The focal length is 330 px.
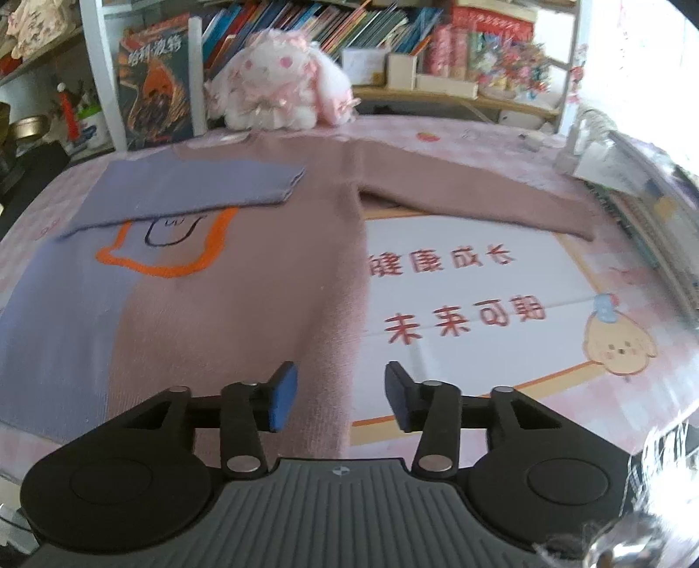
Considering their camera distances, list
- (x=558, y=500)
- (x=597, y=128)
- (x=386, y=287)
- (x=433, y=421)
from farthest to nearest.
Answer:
(x=597, y=128) > (x=386, y=287) > (x=433, y=421) > (x=558, y=500)

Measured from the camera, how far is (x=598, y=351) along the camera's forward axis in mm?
196

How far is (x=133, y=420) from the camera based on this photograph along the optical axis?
67mm

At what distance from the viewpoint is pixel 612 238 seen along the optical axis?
0.293 meters

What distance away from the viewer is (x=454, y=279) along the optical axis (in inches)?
9.78

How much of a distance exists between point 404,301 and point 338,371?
0.077m

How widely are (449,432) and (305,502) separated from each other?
0.119ft

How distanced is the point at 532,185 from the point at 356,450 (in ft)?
1.278

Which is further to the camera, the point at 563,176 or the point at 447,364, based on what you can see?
the point at 563,176

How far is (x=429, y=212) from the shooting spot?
30.9 centimetres

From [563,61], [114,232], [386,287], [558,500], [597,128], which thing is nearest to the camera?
[558,500]

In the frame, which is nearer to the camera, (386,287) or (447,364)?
(447,364)

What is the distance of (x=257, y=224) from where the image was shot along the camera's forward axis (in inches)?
11.36

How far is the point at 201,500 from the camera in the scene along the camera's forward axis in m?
0.044

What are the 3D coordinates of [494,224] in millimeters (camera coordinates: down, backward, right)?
(-68, -298, 157)

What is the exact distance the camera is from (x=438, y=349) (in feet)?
0.678

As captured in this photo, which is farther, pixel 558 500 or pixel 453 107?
pixel 453 107

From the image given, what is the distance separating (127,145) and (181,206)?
12.71 inches

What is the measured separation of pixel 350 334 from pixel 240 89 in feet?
1.438

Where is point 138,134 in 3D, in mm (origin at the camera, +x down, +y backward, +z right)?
(-282, -456, -359)

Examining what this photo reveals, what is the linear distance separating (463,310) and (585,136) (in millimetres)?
405

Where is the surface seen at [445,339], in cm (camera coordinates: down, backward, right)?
(3.2, -21.1, 7.2)

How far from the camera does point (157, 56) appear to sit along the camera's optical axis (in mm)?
372
